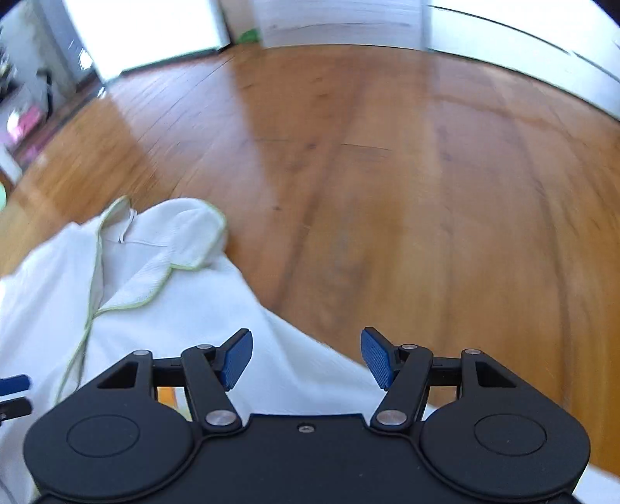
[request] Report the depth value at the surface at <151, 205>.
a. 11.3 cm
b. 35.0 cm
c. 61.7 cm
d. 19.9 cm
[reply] b.
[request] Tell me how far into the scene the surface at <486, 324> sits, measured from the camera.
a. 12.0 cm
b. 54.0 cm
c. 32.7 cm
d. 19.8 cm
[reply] d.
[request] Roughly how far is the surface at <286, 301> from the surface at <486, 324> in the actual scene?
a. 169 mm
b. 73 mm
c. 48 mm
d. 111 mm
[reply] a.
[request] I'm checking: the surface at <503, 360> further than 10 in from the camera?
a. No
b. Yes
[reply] a.
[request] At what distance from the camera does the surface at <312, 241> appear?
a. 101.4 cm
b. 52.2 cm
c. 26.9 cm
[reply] c.
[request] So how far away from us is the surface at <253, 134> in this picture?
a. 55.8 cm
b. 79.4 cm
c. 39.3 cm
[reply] c.
